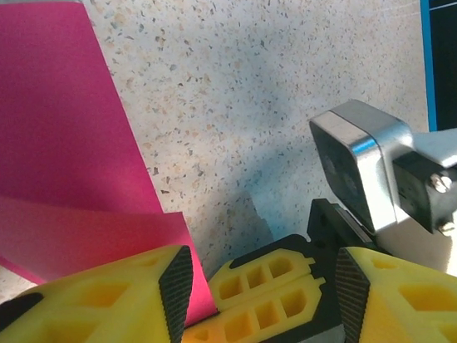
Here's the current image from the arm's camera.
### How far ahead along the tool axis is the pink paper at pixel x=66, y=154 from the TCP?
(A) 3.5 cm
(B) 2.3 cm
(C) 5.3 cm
(B)

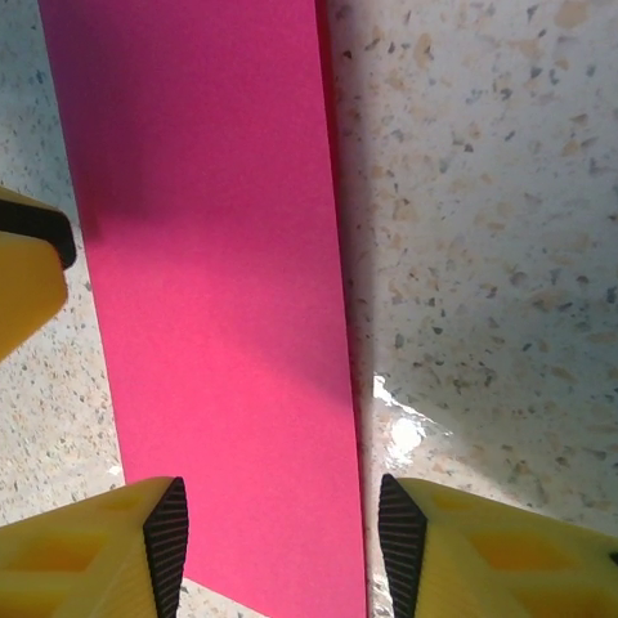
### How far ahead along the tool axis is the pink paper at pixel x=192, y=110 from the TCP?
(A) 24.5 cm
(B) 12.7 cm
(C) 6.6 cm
(C)

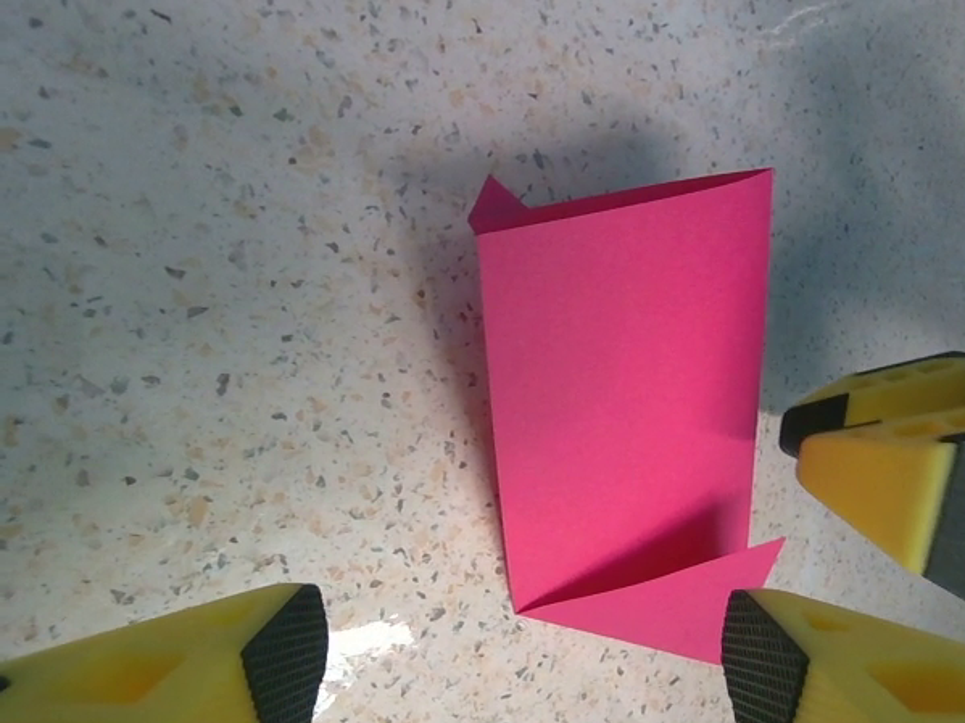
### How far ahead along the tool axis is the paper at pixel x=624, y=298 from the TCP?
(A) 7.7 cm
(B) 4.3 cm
(A)

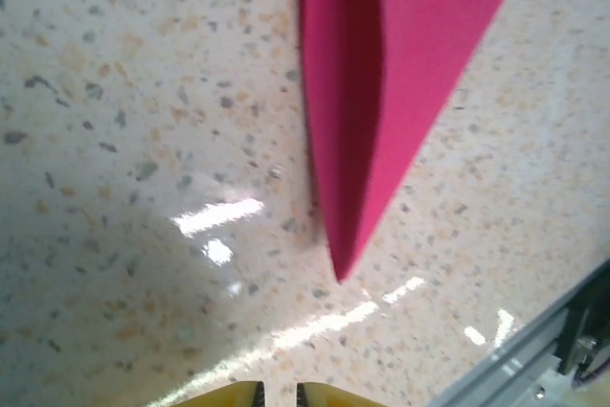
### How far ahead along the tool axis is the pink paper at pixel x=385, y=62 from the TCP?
2.5 cm

